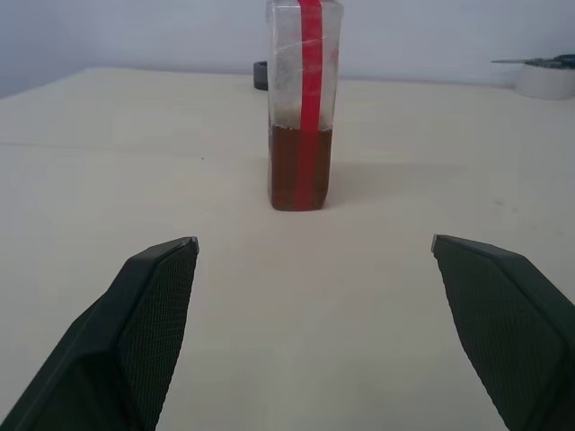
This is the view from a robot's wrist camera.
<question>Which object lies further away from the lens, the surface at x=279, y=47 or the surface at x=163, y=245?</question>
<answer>The surface at x=279, y=47 is deeper.</answer>
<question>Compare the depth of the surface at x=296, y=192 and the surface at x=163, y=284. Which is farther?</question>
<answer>The surface at x=296, y=192 lies farther out.</answer>
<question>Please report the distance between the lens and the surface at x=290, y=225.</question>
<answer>Roughly 242 millimeters from the viewpoint.</answer>
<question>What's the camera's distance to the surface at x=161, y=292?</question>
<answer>The surface at x=161, y=292 sits about 74 millimeters away.</answer>
